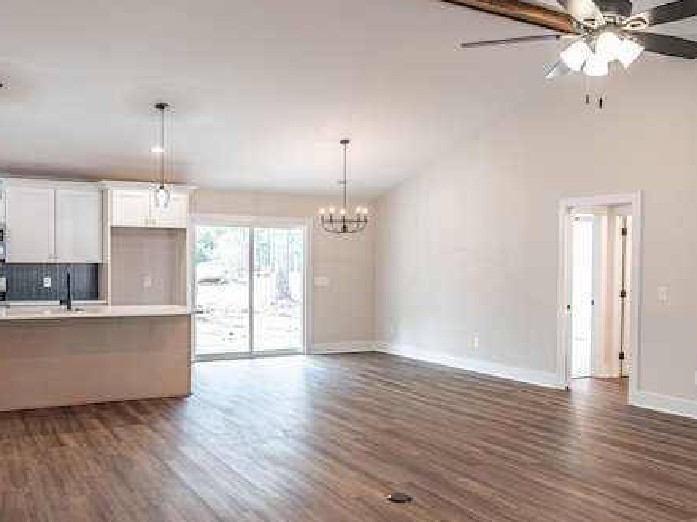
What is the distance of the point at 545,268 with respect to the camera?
23.6 feet

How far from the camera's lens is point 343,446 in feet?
15.9

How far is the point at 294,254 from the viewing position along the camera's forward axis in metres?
10.2

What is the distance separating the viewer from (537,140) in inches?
290

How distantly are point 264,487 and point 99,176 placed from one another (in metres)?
6.02

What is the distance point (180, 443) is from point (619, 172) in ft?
16.1

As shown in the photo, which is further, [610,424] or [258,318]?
[258,318]

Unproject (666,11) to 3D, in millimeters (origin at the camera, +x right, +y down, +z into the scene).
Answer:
(1589, -1247, 3126)

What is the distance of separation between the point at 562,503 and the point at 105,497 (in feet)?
8.79

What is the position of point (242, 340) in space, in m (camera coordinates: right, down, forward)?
(-1.59, 1.20, 9.71)

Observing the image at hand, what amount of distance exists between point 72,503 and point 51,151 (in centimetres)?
507

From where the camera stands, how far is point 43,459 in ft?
15.2

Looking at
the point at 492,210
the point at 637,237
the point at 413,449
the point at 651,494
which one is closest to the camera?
the point at 651,494

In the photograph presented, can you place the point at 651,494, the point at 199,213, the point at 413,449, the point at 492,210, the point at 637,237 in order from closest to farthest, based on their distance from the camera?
the point at 651,494 → the point at 413,449 → the point at 637,237 → the point at 492,210 → the point at 199,213

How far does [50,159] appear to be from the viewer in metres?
7.91

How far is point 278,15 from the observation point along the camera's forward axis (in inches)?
204

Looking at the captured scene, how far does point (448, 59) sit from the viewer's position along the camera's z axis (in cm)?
617

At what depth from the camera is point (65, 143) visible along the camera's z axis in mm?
7420

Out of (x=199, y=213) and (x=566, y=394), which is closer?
(x=566, y=394)

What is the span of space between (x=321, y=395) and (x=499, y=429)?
7.08 feet

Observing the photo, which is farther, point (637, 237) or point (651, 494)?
point (637, 237)

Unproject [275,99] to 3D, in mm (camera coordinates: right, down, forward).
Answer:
(-736, -1650, 6624)

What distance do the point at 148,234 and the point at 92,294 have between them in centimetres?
109
